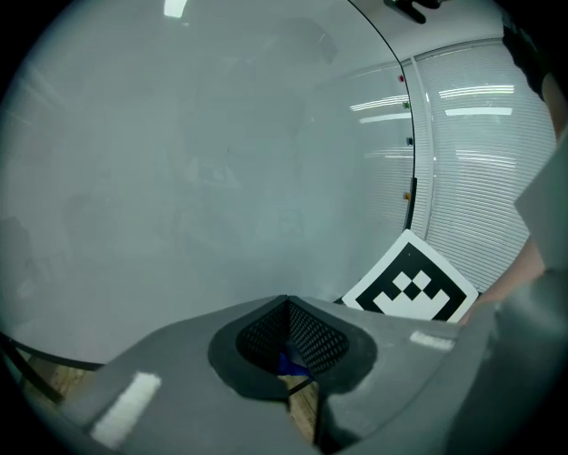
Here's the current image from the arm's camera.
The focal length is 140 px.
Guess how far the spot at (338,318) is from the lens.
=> The depth is 2.6 in.
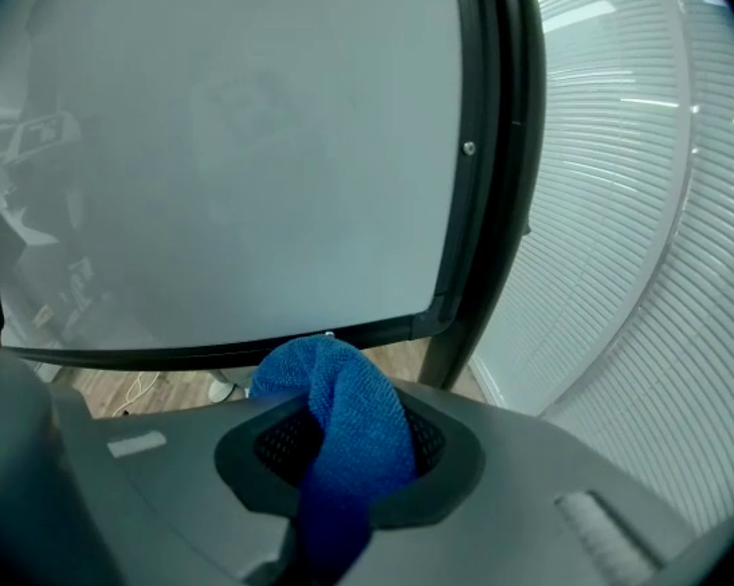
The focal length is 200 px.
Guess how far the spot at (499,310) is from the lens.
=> The depth is 31.2 in.
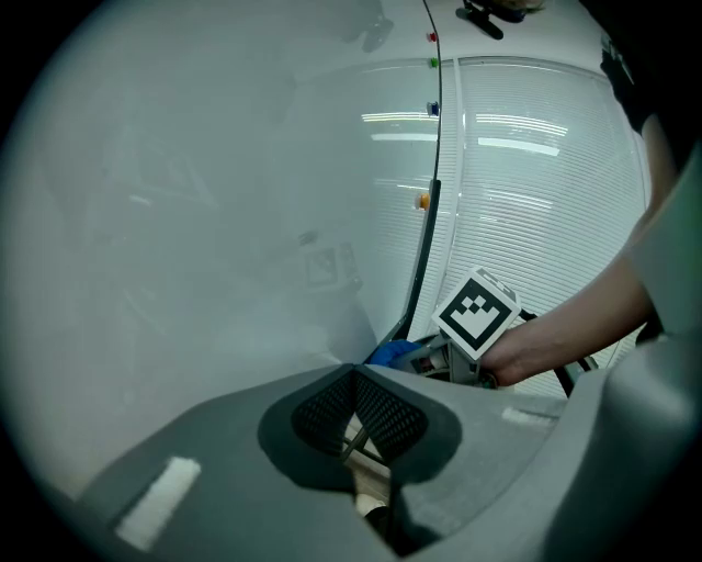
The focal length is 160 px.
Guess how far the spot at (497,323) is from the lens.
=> The depth is 4.3 in.
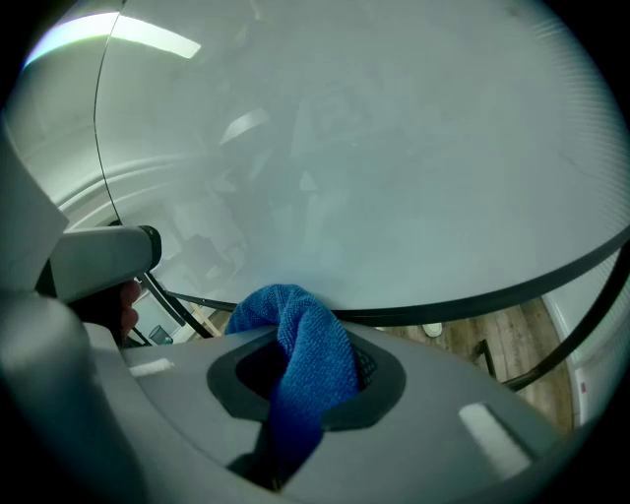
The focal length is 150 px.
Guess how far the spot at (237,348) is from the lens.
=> The depth is 2.5 in.
